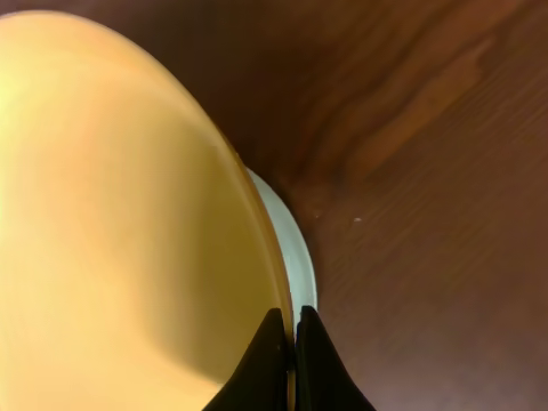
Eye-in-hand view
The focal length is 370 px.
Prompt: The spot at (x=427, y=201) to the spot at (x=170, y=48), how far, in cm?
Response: 20.1 centimetres

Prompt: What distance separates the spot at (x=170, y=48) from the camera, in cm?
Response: 26.3 centimetres

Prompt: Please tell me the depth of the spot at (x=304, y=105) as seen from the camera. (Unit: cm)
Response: 23.4 centimetres

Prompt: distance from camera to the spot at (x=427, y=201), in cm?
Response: 20.8 centimetres

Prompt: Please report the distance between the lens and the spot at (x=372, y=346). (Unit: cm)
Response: 20.6 centimetres

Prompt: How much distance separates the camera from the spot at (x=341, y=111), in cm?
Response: 22.7 centimetres

